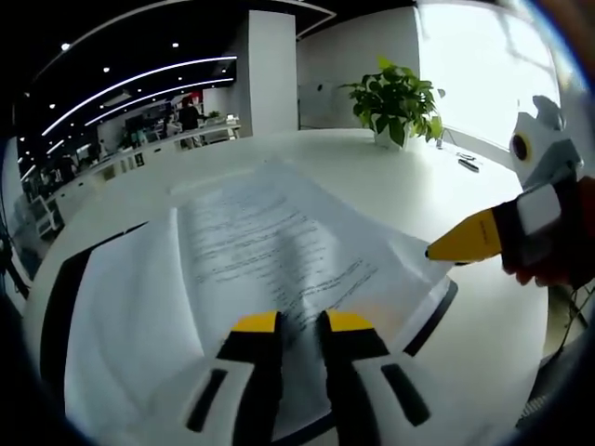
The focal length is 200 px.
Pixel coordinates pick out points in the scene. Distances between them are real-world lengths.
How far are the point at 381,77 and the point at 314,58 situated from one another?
10.515ft

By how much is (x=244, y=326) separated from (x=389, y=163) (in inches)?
19.56

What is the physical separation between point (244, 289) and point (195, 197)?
0.24m

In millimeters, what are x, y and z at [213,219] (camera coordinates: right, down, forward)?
(-105, -4, 221)

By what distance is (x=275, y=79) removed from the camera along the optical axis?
2.24 metres

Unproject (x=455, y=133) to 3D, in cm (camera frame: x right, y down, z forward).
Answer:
(163.2, -94.5, 141.5)

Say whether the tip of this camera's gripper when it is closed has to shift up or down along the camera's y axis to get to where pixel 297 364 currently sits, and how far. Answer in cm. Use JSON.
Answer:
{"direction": "down", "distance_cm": 2.2}

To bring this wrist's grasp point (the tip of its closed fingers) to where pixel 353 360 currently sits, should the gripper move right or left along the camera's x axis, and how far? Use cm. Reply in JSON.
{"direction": "right", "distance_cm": 1.8}

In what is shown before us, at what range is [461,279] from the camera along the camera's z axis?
139 millimetres

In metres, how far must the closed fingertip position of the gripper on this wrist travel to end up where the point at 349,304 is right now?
0.03

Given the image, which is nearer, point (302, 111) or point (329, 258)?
point (329, 258)

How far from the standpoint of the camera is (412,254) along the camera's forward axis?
159 mm

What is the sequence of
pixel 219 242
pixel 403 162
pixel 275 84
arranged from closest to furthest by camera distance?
pixel 219 242 < pixel 403 162 < pixel 275 84

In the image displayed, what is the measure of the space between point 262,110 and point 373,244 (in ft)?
9.23

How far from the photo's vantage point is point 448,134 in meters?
1.49

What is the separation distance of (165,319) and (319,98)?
139.76 inches

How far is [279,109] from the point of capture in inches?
99.66

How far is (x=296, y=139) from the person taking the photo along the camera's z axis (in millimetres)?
756

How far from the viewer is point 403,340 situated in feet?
0.32

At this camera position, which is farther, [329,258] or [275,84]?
[275,84]

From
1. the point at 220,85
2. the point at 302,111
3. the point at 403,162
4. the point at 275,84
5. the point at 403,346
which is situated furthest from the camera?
the point at 220,85

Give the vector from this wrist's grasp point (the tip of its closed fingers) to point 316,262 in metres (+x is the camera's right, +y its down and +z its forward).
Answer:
(0.010, -0.026, 0.046)

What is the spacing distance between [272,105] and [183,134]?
4.386ft

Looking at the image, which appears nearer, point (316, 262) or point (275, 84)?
point (316, 262)

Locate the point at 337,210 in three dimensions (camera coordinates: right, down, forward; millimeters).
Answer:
(47, -16, 238)

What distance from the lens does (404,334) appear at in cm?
10.0

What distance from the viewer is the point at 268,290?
0.452 ft
